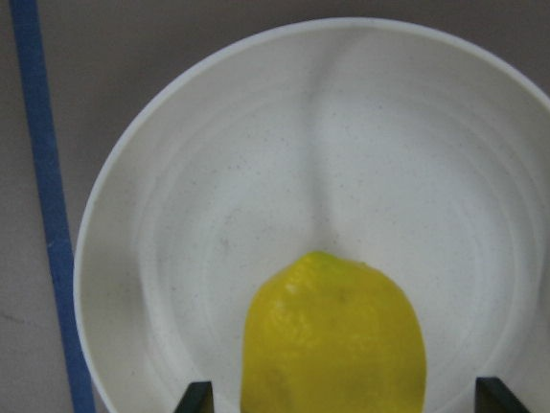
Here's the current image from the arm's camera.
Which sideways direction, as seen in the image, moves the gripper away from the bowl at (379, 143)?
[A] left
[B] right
A
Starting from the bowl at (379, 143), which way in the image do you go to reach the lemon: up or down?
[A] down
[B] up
A
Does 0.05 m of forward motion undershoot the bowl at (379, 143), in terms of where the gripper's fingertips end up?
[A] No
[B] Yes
A
